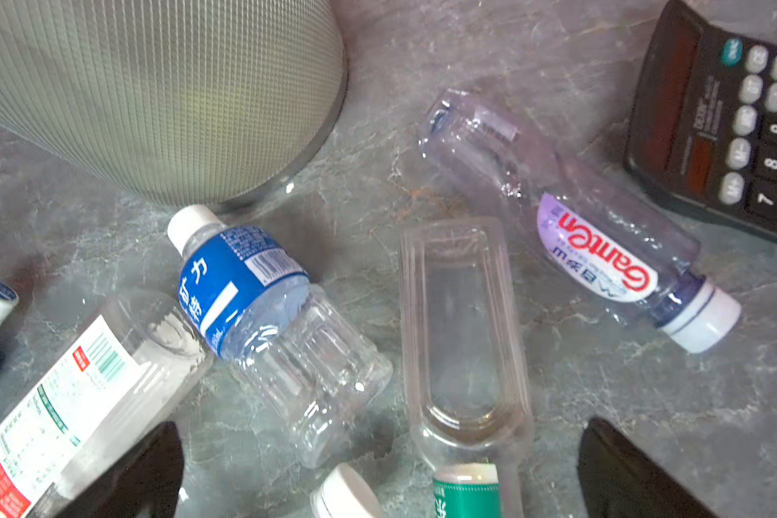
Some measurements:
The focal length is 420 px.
Q: Relative to the gripper's current aim, how far over and up or down is the black calculator at (766, 133)?
A: 0.225 m to the right, then 0.018 m up
Q: Please find the distance between the blue-labelled bottle at (268, 323) and the gripper's fingertips.
A: 0.129 m
Q: Going by the picture from the wrist, should the gripper shift up or shift down to point at the white cap at (347, 507)?
A: down
Q: Sideways distance, fingertips to the white cap at (347, 507)?
A: 0.011 m to the left
